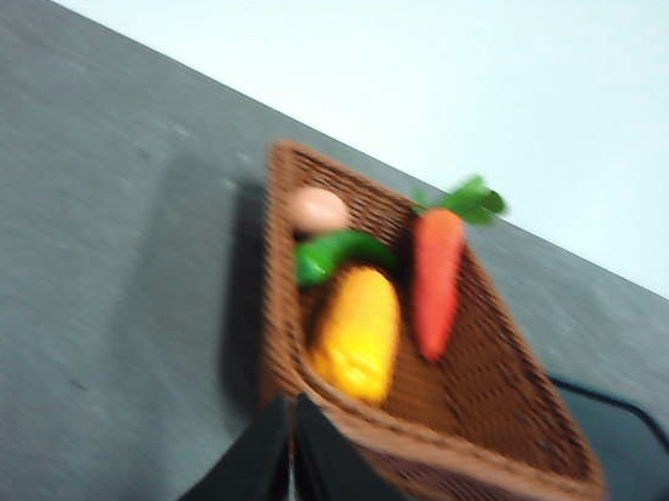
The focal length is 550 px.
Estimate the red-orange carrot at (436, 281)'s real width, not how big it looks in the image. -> 3.4cm
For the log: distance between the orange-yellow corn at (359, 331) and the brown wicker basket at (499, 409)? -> 12.1cm
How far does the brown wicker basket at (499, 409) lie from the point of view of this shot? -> 34.7cm
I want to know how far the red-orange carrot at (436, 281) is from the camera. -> 42.5cm
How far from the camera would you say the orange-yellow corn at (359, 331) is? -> 29.4cm
